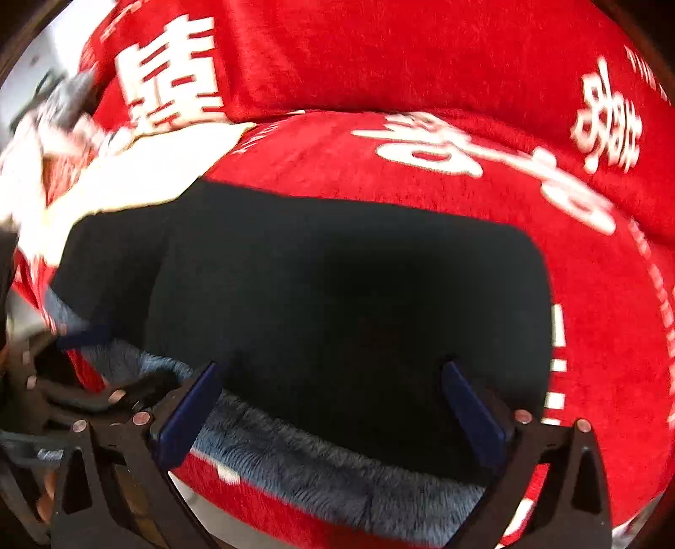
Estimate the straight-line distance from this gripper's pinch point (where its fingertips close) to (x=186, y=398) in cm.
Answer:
7.4

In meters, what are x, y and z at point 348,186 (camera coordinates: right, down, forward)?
(0.015, -0.091, 0.223)

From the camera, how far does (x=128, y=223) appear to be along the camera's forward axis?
0.233m

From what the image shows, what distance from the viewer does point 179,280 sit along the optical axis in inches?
6.63

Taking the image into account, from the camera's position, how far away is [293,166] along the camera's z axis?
0.258 meters

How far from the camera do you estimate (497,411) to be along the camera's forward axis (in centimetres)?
6.7

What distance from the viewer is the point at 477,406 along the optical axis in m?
0.074

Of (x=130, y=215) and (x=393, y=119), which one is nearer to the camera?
(x=130, y=215)

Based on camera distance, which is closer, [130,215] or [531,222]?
[531,222]

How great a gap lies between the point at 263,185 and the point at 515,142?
331 mm

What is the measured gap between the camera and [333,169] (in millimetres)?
242

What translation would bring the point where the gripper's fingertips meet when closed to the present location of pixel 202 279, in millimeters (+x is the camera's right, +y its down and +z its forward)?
(-89, -42, 32)

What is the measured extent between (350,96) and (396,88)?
2.97 inches

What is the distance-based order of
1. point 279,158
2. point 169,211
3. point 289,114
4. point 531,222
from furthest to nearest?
point 289,114 > point 279,158 > point 169,211 > point 531,222

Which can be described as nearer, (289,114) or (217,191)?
(217,191)

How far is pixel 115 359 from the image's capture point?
155mm

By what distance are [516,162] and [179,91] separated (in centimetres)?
62.4

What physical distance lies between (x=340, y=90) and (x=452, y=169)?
9.34 inches

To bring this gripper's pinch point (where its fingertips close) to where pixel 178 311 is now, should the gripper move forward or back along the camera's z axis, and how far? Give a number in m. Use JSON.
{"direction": "forward", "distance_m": 0.028}

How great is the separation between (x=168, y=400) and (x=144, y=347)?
0.369 feet

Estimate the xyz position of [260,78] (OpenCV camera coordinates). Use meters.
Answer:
(-0.123, -0.363, 0.330)

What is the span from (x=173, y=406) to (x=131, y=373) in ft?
0.411

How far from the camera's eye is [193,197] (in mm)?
211

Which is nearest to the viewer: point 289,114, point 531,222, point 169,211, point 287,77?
point 531,222

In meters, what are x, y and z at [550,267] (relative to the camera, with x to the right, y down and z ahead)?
(0.168, -0.016, 0.147)

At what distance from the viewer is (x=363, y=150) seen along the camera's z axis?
0.858ft

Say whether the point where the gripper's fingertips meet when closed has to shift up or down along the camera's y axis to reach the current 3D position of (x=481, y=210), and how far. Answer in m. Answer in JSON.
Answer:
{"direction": "up", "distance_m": 0.102}
